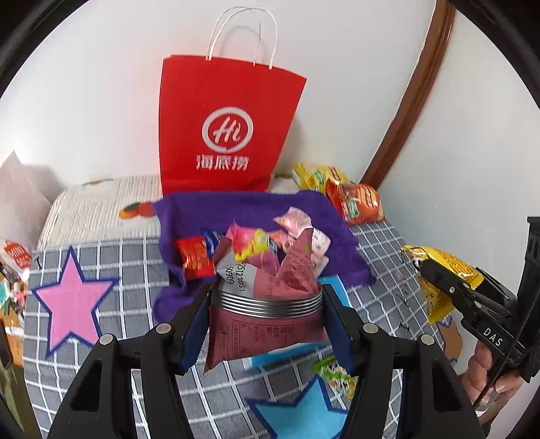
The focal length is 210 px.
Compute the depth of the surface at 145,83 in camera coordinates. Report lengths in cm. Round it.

26 cm

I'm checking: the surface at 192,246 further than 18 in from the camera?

no

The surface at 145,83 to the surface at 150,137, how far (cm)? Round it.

12 cm

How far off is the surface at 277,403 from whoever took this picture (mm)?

200 mm

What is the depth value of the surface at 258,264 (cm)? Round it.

27 cm

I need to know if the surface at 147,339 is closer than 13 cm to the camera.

yes

